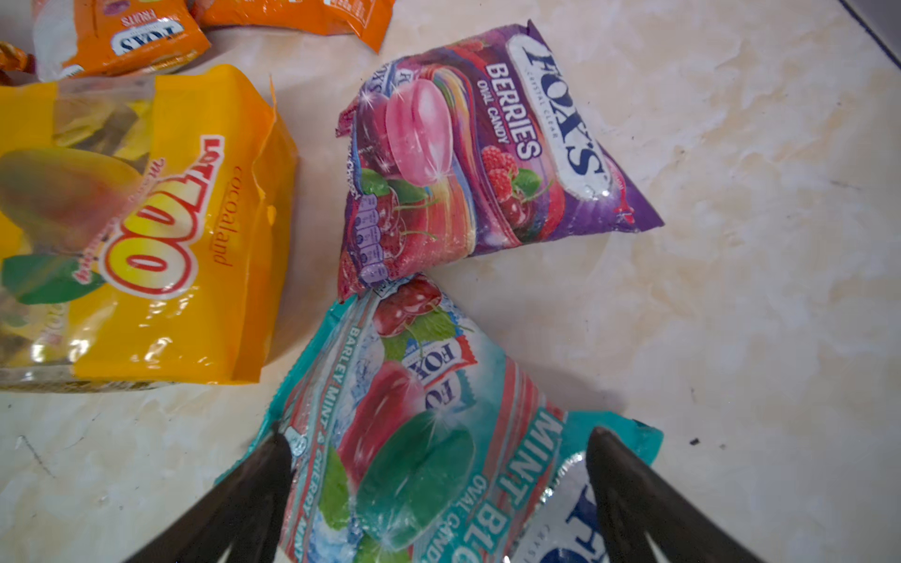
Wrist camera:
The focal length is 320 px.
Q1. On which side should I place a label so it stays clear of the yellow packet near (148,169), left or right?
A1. right

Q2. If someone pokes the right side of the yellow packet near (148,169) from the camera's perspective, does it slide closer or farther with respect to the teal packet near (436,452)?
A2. farther

